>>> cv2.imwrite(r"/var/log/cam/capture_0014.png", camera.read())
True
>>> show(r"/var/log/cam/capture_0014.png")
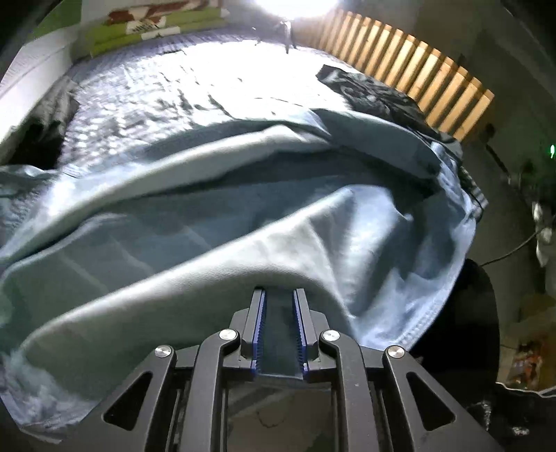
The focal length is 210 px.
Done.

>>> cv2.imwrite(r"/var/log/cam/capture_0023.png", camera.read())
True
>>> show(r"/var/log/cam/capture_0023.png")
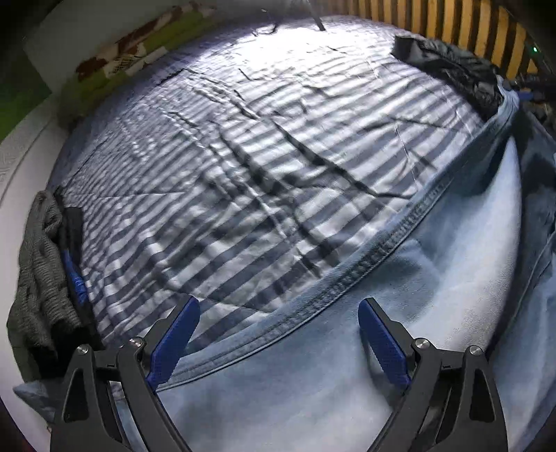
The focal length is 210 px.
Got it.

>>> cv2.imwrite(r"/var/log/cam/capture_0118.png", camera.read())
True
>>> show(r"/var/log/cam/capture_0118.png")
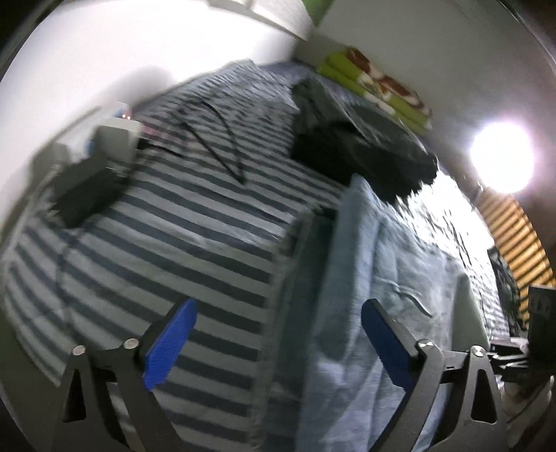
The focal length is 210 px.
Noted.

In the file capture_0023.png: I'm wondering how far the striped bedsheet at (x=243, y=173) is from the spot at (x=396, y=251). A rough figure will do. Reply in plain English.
The spot at (x=396, y=251) and the striped bedsheet at (x=243, y=173) sit about 14cm from each other.
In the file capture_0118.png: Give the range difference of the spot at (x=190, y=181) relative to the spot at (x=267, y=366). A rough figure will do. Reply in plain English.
Measured from the camera, the spot at (x=190, y=181) sits behind the spot at (x=267, y=366) by 8cm.
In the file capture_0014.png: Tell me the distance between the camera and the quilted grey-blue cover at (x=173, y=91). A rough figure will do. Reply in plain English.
The scene depth at the quilted grey-blue cover at (x=173, y=91) is 30cm.
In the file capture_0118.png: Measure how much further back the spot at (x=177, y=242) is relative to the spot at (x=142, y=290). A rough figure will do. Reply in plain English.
Behind the spot at (x=142, y=290), at a greater camera distance, sits the spot at (x=177, y=242), by 4cm.
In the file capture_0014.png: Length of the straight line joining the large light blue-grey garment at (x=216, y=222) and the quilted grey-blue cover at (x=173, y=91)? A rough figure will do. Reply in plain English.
The direct distance between the large light blue-grey garment at (x=216, y=222) and the quilted grey-blue cover at (x=173, y=91) works out to 32cm.
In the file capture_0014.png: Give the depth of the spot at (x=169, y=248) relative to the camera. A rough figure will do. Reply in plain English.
In camera coordinates, the spot at (x=169, y=248) has a depth of 15cm.
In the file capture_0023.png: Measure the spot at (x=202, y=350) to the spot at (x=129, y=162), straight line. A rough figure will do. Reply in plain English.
A straight line from the spot at (x=202, y=350) to the spot at (x=129, y=162) would be 28cm long.
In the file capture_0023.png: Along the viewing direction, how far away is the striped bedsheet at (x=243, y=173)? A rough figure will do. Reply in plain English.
As far as I can tell, the striped bedsheet at (x=243, y=173) is 19cm from the camera.
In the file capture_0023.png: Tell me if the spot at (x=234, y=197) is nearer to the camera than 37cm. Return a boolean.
True
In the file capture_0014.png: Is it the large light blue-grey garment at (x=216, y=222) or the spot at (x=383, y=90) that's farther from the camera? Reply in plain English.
For the large light blue-grey garment at (x=216, y=222) versus the spot at (x=383, y=90), the deeper object is the spot at (x=383, y=90).
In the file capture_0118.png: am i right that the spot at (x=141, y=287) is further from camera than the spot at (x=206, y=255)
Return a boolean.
False
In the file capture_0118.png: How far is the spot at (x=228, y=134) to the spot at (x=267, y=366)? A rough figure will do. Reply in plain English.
The spot at (x=228, y=134) and the spot at (x=267, y=366) are 32cm apart.
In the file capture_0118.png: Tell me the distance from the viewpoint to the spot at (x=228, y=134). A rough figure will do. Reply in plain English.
Relative to the camera, the spot at (x=228, y=134) sits at a depth of 32cm.
